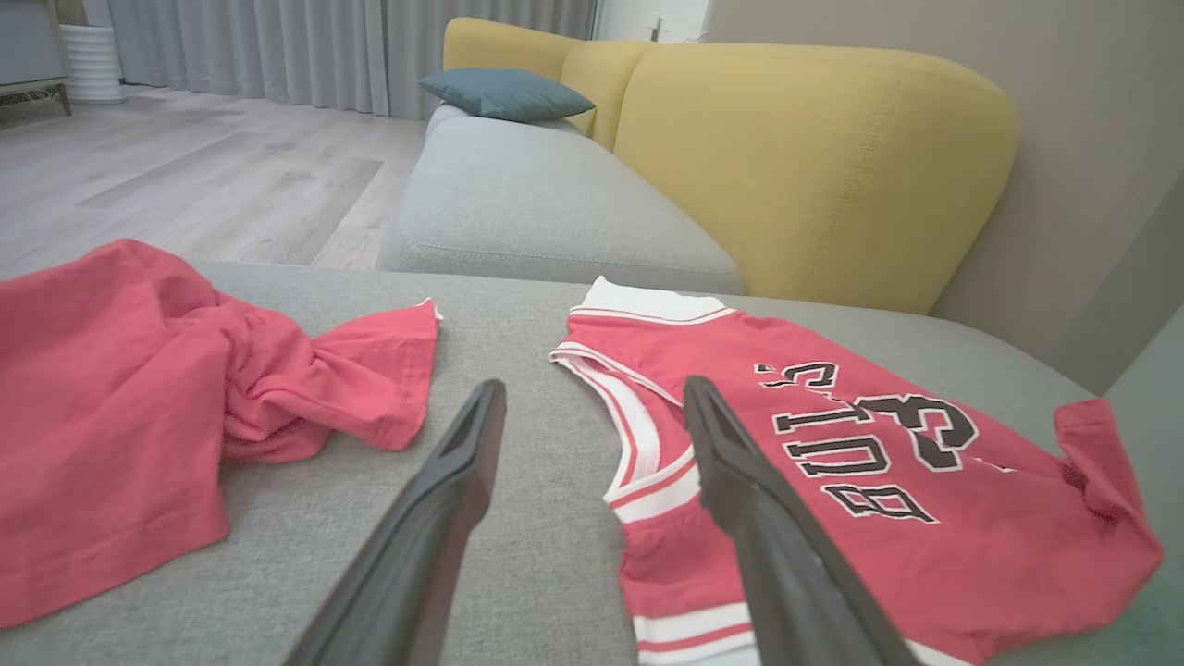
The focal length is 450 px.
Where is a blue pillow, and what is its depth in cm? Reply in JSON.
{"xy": [511, 93], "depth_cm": 152.8}
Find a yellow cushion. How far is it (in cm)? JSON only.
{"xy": [828, 151], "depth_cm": 63.4}
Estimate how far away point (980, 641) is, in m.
0.198
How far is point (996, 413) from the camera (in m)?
0.385
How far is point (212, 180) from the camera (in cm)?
154.9
